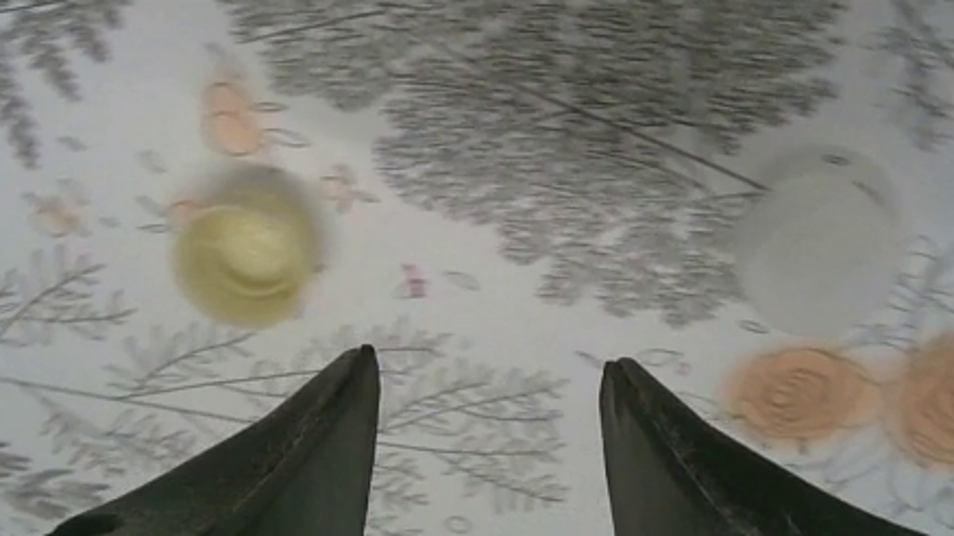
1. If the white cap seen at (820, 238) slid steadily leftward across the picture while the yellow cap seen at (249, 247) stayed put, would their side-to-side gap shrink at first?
Yes.
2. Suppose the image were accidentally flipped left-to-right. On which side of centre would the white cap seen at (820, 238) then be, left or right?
Left.
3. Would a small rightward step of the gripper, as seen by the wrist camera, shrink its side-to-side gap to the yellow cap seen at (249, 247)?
No.
